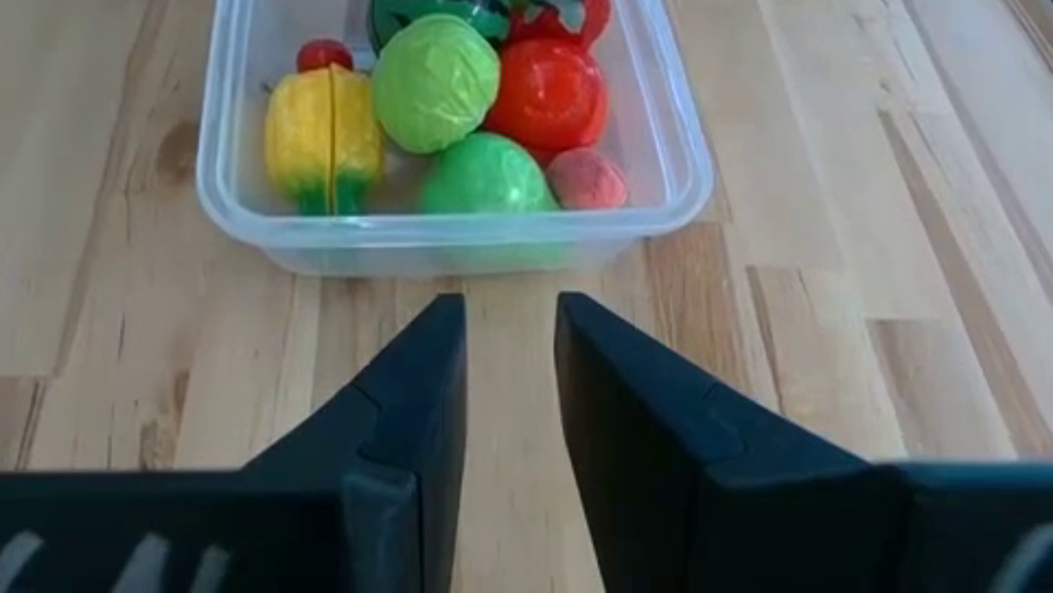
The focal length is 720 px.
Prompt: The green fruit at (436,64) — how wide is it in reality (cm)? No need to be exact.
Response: Approximately 5cm.

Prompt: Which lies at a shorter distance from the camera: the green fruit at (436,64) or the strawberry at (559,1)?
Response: The green fruit is closer to the camera.

